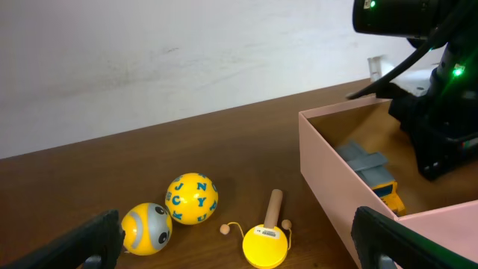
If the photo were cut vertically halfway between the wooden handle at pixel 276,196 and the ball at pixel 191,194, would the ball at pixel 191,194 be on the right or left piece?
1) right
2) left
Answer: 2
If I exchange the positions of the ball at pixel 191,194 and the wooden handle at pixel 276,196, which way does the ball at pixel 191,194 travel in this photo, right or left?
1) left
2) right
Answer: 2
